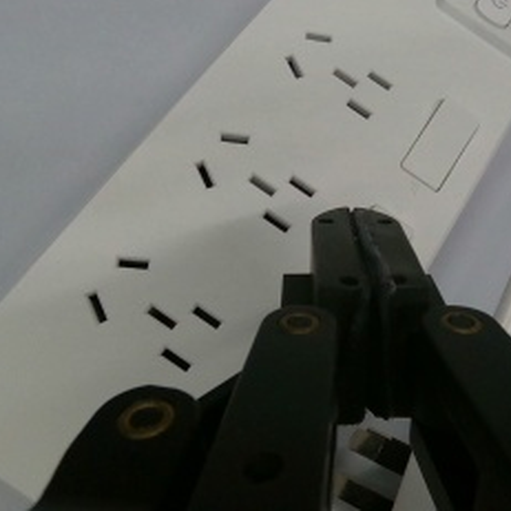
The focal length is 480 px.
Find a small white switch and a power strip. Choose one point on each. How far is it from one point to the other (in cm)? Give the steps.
Small white switch: at (447, 133), depth ≈ 14.7 cm
Power strip: at (348, 109), depth ≈ 14.4 cm
Offset in the image plane ≈ 3.1 cm
Depth offset = 14.7 - 14.4 = 0.3 cm
Distance = √(offset in the image plane² + depth offset²) = √(3.1² + 0.3²) = 3.1 cm
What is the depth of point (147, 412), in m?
0.06
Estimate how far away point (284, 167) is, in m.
0.14
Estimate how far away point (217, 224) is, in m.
0.13
